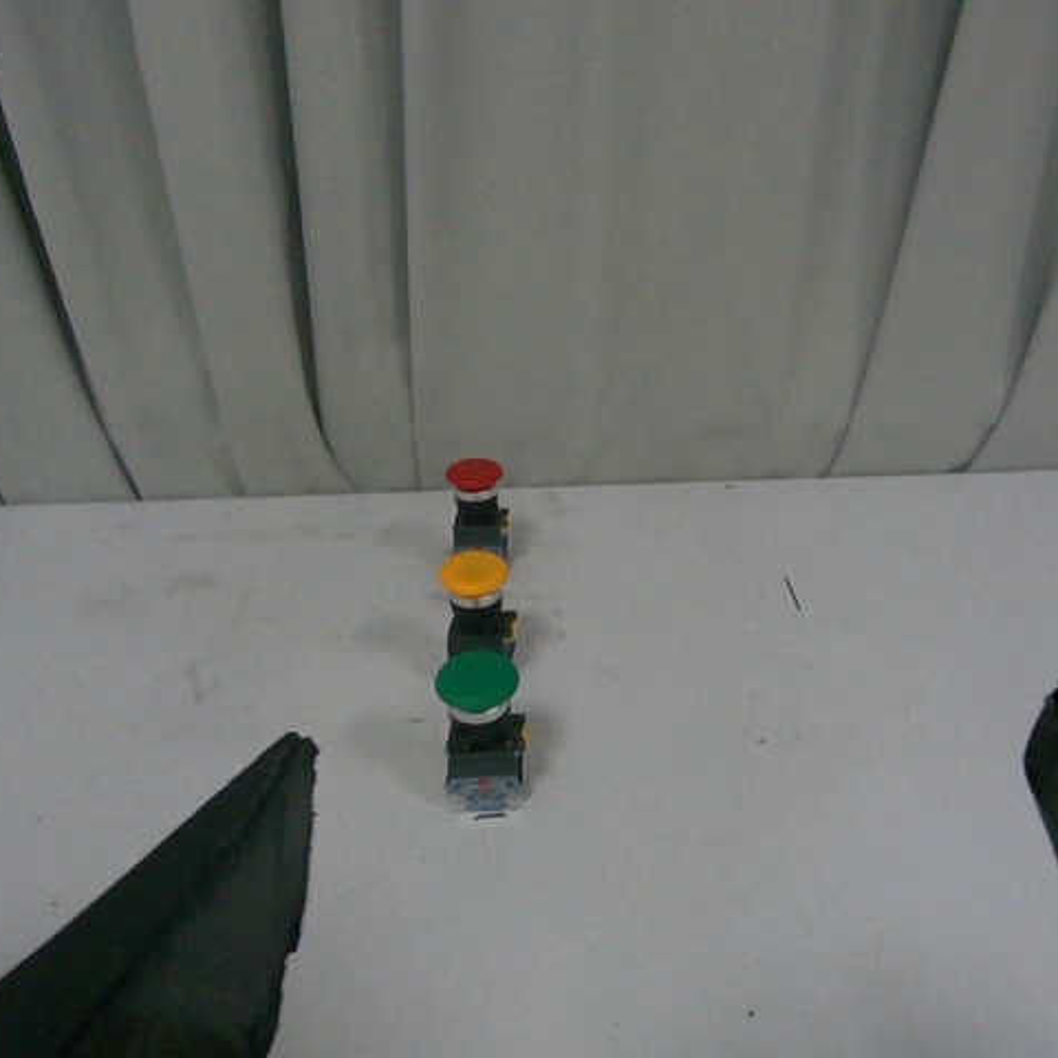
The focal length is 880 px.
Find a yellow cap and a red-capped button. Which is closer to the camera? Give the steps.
Yellow cap: at (474, 574), depth: about 47.3 cm
Red-capped button: at (470, 474), depth: about 57.6 cm
Depths: 47.3 < 57.6
Closer to the camera: yellow cap
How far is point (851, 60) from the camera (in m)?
0.53
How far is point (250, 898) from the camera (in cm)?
8.1
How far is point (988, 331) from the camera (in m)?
0.64
